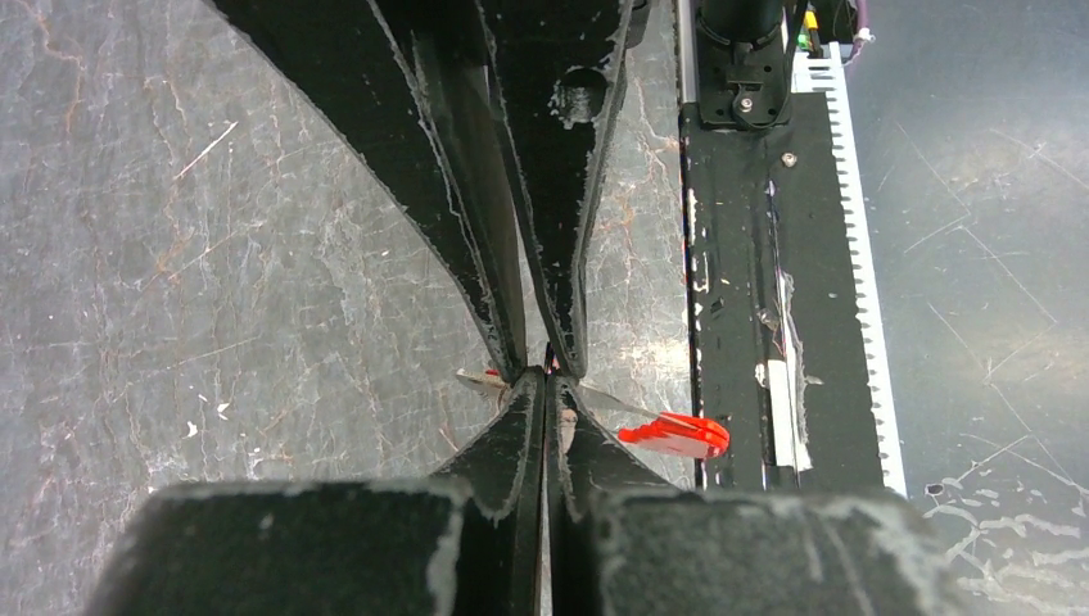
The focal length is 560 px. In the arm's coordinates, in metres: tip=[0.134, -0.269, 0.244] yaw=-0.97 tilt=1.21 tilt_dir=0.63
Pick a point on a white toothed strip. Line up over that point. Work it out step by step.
White toothed strip: at (818, 73)
Where the gripper would land: (583, 448)
Error right in the picture ≈ 0.198 m
Error up in the picture ≈ 0.289 m
Picture right, in the arm's axes = (cos(yaw), sin(yaw)) = (cos(-0.97), sin(-0.97)) = (0.565, -0.825)
Picture up, in the arm's axes = (-sin(yaw), cos(yaw)) = (0.825, 0.565)
Move = error right × picture right + error up × picture up = 0.198 × (0.565, -0.825) + 0.289 × (0.825, 0.565) = (0.350, 0.000) m
Goal = tip + move = (0.134, -0.269) + (0.350, 0.000) = (0.484, -0.269) m
Length of the move = √(0.350² + 0.000²) = 0.350 m
Lined up before moving (within 0.02 m)? 0.350 ≥ 0.02, so no
